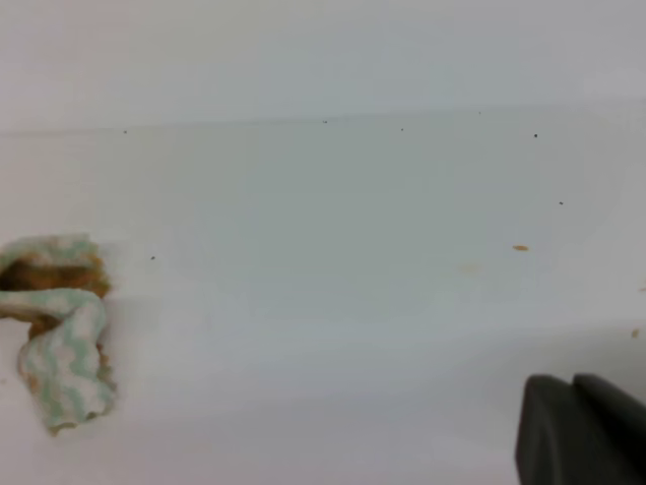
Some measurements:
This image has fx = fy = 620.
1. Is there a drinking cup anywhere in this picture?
No, there isn't.
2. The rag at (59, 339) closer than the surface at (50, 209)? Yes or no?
Yes
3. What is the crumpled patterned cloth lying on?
A pale, whitish surface
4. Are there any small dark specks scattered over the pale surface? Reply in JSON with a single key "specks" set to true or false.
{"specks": true}
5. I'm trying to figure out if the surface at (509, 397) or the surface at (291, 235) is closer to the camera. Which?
The surface at (509, 397)
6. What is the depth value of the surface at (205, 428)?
31.6 centimetres
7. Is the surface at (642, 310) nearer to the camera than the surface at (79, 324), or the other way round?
The surface at (79, 324)
